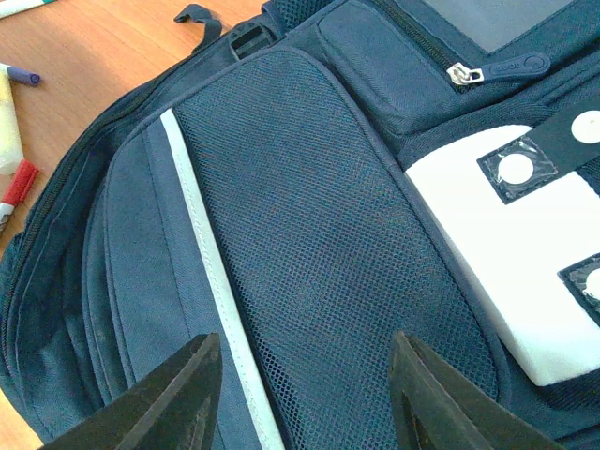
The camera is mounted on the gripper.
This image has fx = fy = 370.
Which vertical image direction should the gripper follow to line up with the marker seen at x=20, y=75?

up

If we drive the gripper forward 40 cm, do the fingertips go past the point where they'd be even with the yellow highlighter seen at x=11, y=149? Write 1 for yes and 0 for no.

1

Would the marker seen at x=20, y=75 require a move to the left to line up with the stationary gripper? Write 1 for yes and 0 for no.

0

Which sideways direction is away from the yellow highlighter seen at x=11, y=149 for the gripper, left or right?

right

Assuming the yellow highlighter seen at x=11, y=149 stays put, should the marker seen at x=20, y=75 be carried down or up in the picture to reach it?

down

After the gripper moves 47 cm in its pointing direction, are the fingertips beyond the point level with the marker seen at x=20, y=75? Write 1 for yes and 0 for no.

1

